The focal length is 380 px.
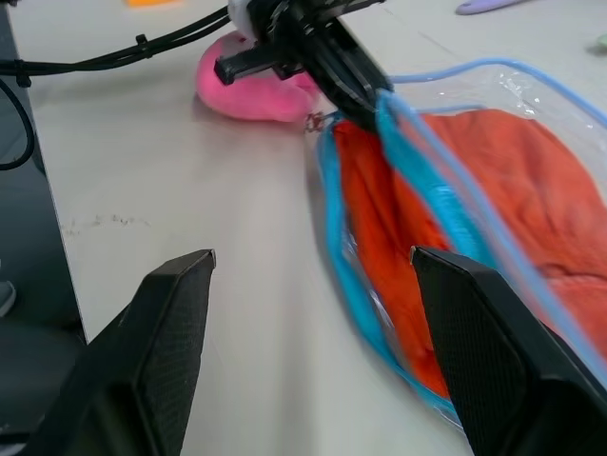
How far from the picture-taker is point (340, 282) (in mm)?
205

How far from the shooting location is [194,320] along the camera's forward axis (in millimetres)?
83

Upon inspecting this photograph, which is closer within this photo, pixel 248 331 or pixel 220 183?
pixel 248 331

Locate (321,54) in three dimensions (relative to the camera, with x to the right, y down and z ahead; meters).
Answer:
(0.009, -0.091, 0.196)

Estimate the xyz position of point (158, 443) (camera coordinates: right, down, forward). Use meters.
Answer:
(-0.024, 0.035, 0.061)

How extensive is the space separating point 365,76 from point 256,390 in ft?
0.542

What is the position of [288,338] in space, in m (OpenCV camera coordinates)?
(-0.007, 0.055, 0.186)

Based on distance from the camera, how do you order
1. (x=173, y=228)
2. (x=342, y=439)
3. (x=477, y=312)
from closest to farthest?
(x=477, y=312) < (x=342, y=439) < (x=173, y=228)

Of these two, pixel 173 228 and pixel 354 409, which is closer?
pixel 354 409

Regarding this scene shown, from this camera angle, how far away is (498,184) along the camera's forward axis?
0.221 m

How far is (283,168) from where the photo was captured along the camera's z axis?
25.7 cm

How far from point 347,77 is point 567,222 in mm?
146

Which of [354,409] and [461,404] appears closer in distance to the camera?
[461,404]

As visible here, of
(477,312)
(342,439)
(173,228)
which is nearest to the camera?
(477,312)

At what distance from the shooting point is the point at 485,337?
67mm

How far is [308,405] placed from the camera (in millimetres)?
169

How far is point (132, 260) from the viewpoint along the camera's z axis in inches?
8.25

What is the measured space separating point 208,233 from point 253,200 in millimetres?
36

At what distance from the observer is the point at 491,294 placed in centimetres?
6.9

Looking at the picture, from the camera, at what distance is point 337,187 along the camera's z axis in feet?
0.756

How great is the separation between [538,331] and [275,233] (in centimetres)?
17.1

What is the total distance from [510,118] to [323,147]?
0.135 m

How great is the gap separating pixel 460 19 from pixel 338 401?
437 millimetres
